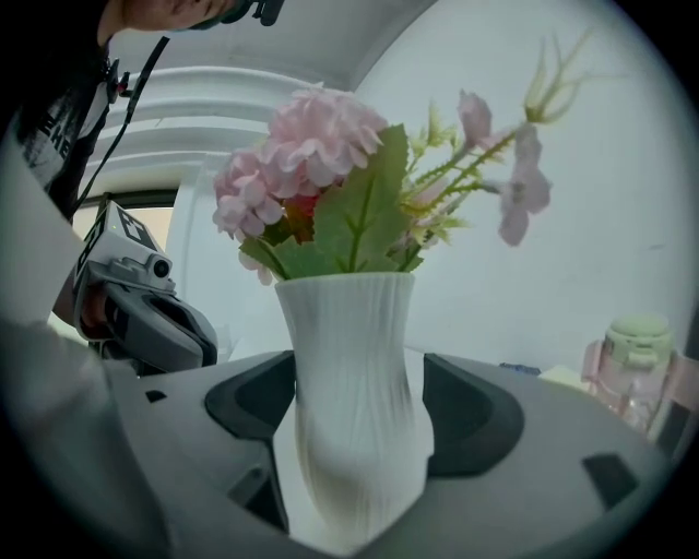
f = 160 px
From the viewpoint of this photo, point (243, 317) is 78.9 centimetres away.
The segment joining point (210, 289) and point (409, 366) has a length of 98.5 centimetres.
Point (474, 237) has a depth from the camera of 36.4 centimetres.
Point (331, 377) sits 6.2 centimetres from the camera.
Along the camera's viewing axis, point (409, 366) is 43.2 centimetres out.
